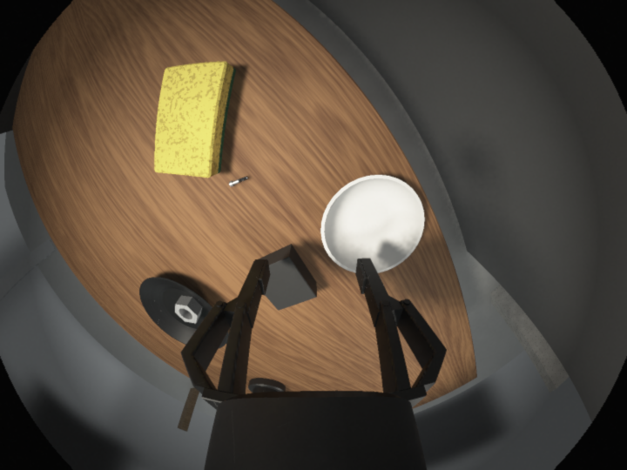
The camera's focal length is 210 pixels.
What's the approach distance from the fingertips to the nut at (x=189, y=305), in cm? 3.8 centimeters
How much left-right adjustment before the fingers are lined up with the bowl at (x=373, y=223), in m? 0.064 meters to the right
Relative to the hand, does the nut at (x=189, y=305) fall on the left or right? Left
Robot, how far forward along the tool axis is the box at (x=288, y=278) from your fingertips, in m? 0.029 meters
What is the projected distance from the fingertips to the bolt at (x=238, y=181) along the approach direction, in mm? 54 millimeters
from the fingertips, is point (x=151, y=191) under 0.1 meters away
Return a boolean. False
